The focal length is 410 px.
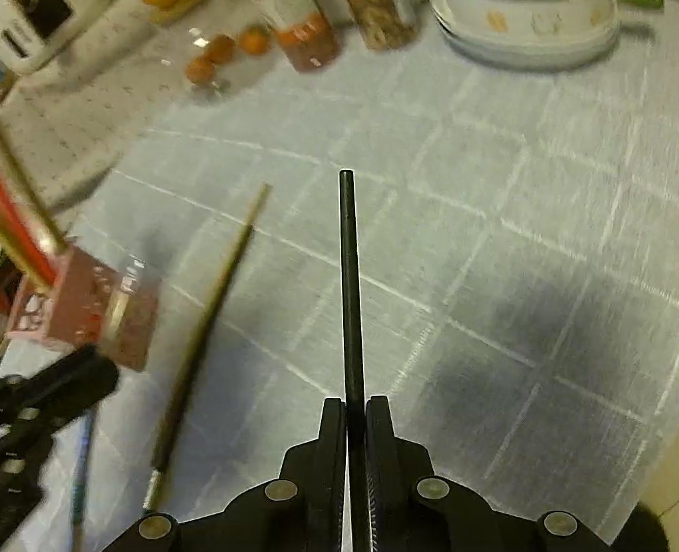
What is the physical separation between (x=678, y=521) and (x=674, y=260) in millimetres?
347

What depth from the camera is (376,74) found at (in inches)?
13.69

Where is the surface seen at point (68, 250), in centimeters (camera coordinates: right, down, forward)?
(-18.9, -2.1, 24.2)

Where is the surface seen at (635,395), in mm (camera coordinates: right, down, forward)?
(155, 60, 168)

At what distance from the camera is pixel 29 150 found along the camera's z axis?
0.580 metres

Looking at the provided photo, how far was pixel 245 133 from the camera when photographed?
378 mm

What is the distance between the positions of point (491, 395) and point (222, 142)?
0.336m

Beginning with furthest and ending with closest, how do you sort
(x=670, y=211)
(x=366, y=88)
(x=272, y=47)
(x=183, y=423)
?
(x=272, y=47) > (x=366, y=88) > (x=183, y=423) > (x=670, y=211)

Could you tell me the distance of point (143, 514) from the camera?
240 millimetres

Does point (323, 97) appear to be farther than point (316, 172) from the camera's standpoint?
Yes

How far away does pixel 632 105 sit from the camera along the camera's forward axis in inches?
9.27

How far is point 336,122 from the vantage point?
1.098 feet

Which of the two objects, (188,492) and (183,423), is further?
(183,423)

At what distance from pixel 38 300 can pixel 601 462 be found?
1.318ft

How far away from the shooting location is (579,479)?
6.37 inches

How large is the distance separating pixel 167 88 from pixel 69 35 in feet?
0.702

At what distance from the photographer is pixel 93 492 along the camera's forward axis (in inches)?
10.58
